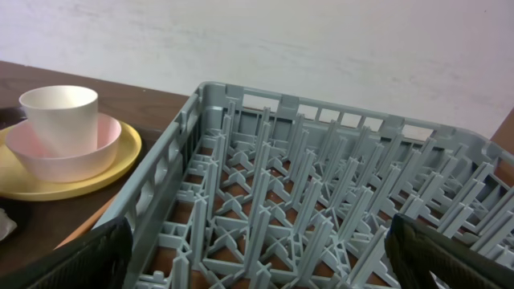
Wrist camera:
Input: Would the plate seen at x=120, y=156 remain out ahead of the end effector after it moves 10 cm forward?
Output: yep
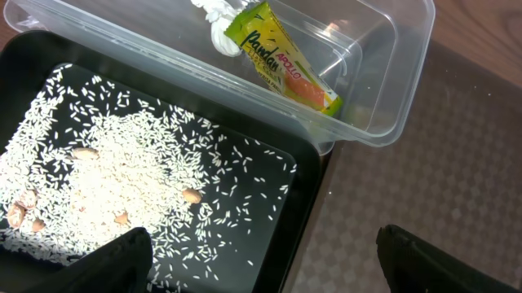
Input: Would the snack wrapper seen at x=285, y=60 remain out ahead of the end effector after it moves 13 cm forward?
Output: yep
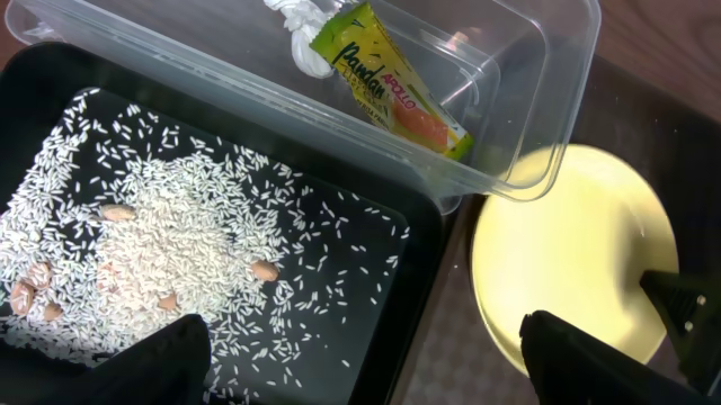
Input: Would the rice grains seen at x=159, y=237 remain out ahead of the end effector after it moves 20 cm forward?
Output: nope
